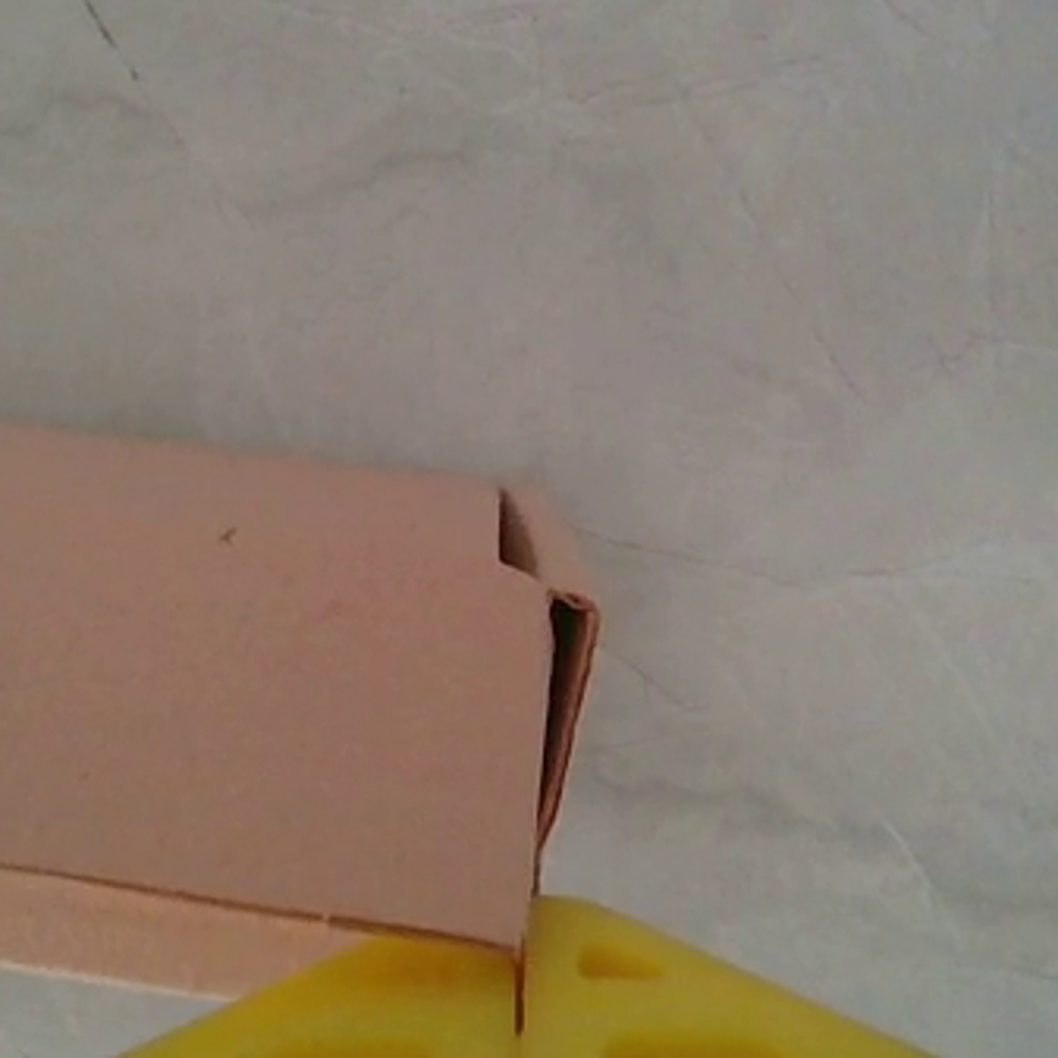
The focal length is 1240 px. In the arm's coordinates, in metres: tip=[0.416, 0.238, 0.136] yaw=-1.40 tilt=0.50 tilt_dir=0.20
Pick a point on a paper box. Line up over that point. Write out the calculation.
Paper box: pixel (14, 689)
Spot straight below the gripper: (523, 738)
Gap right in the image ≈ -0.040 m
Gap up in the image ≈ 0.021 m
Image right, in the arm's axes = (cos(yaw), sin(yaw)) = (cos(-1.40), sin(-1.40)) = (0.170, -0.985)
Image up, in the arm's axes = (-sin(yaw), cos(yaw)) = (0.985, 0.170)
Move = gap right × image right + gap up × image up = -0.040 × (0.170, -0.985) + 0.021 × (0.985, 0.170) = (0.014, 0.043) m
New position = tip + move = (0.416, 0.238) + (0.014, 0.043) = (0.430, 0.281) m
Length of the move = √(0.014² + 0.043²) = 0.045 m
Lined up before the move (within 0.02 m)? 0.045 ≥ 0.02, so no
